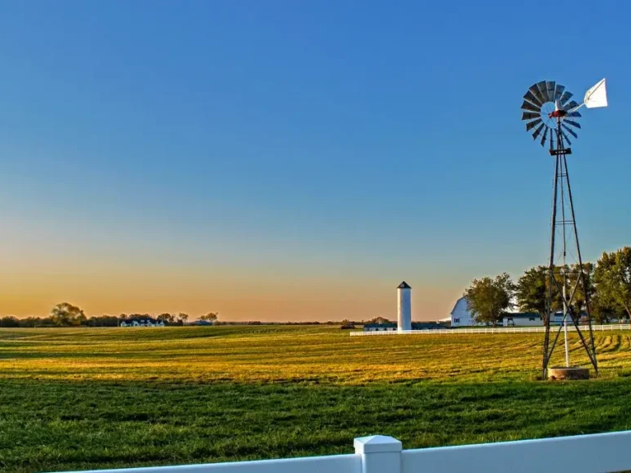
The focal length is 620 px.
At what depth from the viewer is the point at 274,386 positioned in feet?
53.4

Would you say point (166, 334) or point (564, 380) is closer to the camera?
point (564, 380)

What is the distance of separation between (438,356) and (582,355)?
6.70 meters

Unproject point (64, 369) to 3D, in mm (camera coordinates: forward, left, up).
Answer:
(23153, 9215, -4910)

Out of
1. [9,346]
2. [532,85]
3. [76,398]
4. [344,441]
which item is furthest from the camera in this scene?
[9,346]

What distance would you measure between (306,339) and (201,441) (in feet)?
160

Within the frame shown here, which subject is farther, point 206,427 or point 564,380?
point 564,380

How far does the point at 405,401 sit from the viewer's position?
1276 cm

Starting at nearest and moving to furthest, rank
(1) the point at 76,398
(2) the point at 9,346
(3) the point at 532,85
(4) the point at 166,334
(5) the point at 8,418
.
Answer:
(5) the point at 8,418, (1) the point at 76,398, (3) the point at 532,85, (2) the point at 9,346, (4) the point at 166,334

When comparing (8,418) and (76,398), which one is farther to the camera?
(76,398)

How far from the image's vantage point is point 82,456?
323 inches

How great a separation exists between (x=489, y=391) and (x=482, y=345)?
2911cm

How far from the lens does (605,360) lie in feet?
77.3

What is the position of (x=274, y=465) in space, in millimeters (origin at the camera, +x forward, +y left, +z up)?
(2846, 189, -1048)

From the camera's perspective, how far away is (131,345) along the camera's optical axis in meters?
52.0

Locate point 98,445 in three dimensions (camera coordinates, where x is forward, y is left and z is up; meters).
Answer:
(8.86, 3.06, -2.95)

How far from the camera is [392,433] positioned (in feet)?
30.9

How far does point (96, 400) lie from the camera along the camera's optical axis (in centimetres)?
1372

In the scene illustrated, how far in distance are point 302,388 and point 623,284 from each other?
213 ft

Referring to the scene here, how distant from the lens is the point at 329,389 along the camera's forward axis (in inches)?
599

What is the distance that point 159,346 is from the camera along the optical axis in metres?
50.9

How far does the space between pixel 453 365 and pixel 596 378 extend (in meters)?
7.44

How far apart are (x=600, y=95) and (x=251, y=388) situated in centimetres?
1217
